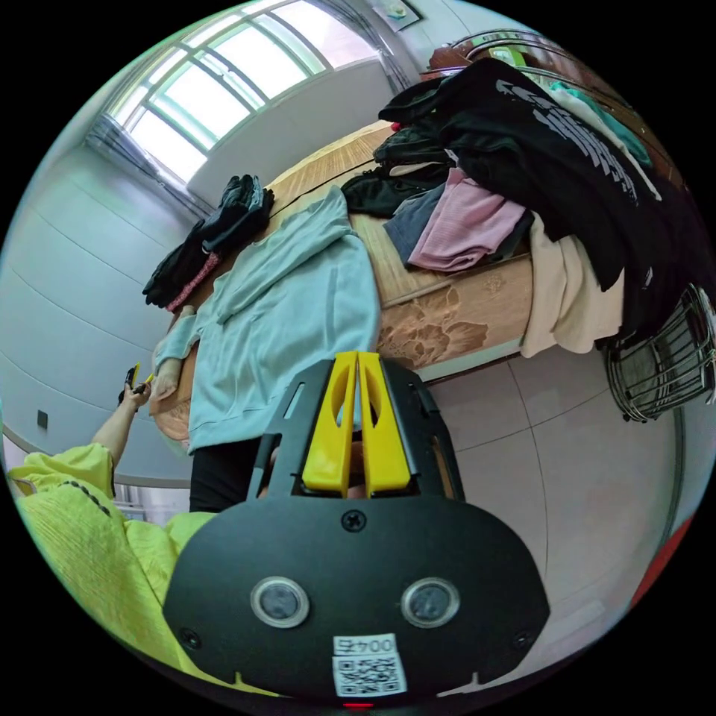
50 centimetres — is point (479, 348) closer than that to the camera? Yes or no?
Yes.

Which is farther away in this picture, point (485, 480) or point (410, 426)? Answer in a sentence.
I'd go with point (485, 480).

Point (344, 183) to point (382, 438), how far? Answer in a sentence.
The distance is about 71.8 centimetres.

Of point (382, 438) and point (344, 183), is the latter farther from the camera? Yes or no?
Yes.

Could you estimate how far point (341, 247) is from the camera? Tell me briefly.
Somewhere near 35.3 centimetres.

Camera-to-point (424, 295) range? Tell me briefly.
Around 25.6 centimetres.

